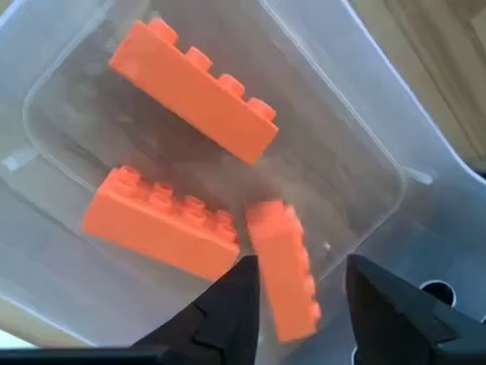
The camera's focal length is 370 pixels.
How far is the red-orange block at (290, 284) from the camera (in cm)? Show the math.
True span ~ 6.7 cm
Opposite edges: (267, 201), (305, 337)
Span in the image = sqrt((305 - 267)**2 + (337 - 201)**2) = 141 px
Distance from the camera = focal length * true span / span in the image = 370 * 6.7 / 141 = 17.6 cm
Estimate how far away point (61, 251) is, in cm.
18.7
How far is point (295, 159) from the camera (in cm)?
19.6
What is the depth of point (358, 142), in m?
0.20
